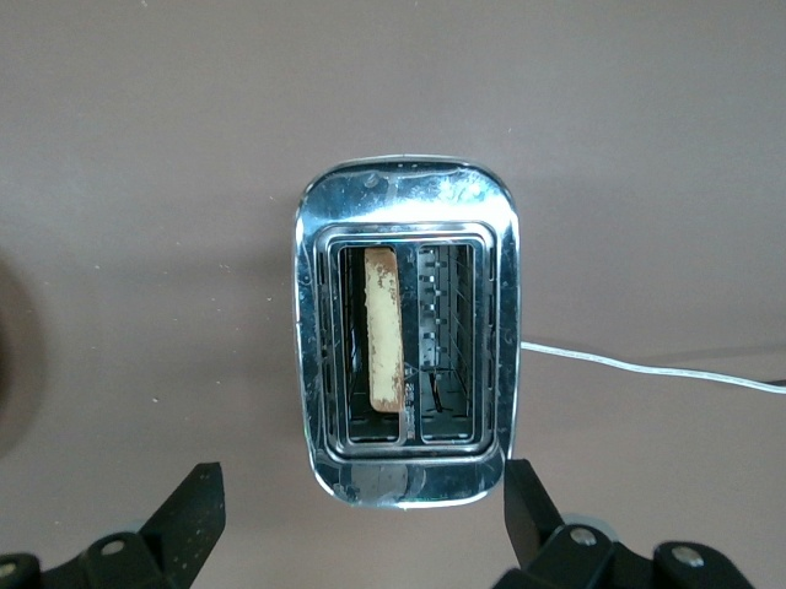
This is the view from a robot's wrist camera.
Q1. Rotating the picture 90 degrees counterclockwise, which would sit farther right, the toast or the chrome-topped cream toaster?
A. the toast
B. the chrome-topped cream toaster
A1. B

Q2. Which one is the better candidate to cover up the other by being placed over it, the chrome-topped cream toaster or the toast?
A. the chrome-topped cream toaster
B. the toast
A2. A

